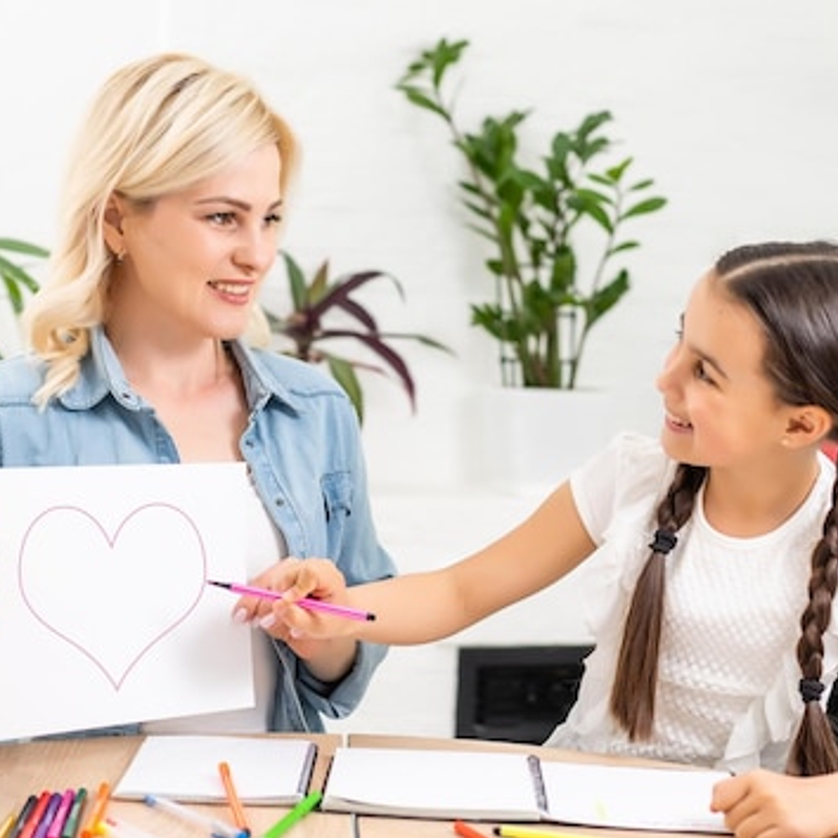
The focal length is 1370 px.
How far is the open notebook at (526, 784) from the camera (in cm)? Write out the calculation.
Edges: (326, 776), (710, 799)
Real span ≈ 32.9 cm
Span in pixels = √((710 − 326)² + (799 − 776)²) = 385 px
Distance from the camera = focal length × real span / span in pixels = 1370 × 32.9 / 385 = 117.1 cm
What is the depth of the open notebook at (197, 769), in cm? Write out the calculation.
Edges: (123, 772), (311, 776)
Real span ≈ 16.5 cm
Span in pixels = √((311 − 123)² + (776 − 772)²) = 188 px
Distance from the camera = focal length × real span / span in pixels = 1370 × 16.5 / 188 = 120.2 cm
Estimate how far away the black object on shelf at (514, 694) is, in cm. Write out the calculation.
Edges: (455, 694), (577, 694)
Real span ≈ 23.8 cm
Span in pixels = 577 − 455 = 122 px
Distance from the camera = focal length × real span / span in pixels = 1370 × 23.8 / 122 = 267.3 cm
